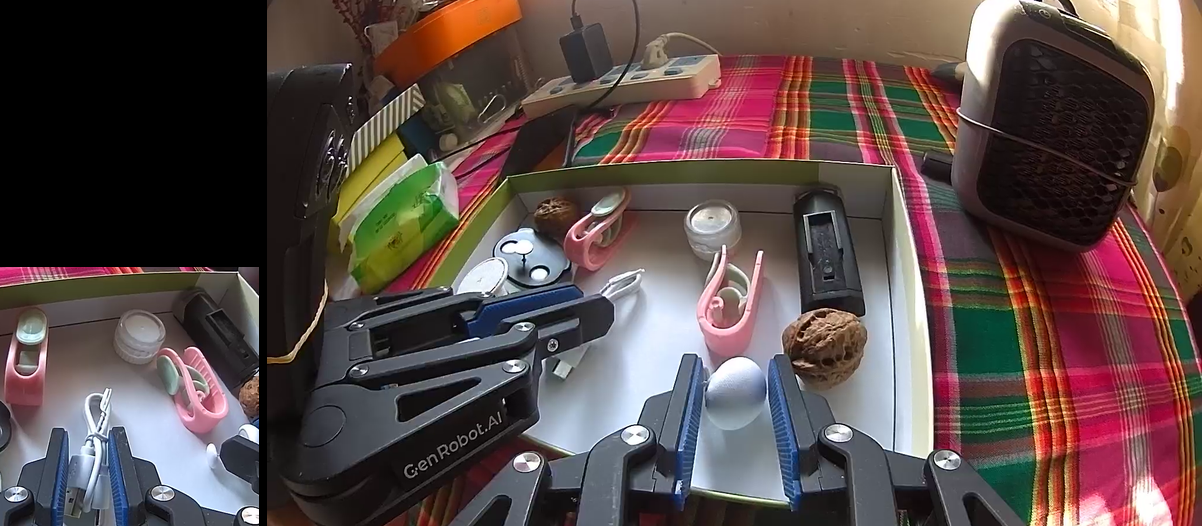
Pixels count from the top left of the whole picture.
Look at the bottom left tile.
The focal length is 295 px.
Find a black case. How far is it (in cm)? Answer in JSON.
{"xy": [224, 343], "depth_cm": 16.1}
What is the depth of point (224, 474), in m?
0.132
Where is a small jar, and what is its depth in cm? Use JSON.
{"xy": [139, 337], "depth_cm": 15.4}
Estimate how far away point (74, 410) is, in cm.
14.3
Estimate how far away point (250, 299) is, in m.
0.179
